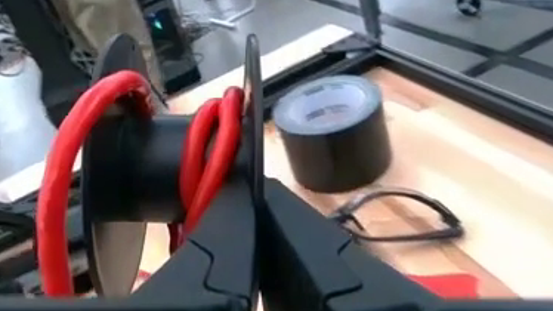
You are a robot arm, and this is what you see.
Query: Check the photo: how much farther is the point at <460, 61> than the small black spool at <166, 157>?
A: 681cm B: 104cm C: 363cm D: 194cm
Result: D
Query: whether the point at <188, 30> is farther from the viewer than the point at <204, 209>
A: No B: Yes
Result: B
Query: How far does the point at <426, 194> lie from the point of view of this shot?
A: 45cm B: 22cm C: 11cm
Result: A
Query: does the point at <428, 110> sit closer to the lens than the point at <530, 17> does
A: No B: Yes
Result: B
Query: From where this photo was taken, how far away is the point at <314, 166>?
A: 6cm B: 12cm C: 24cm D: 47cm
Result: D
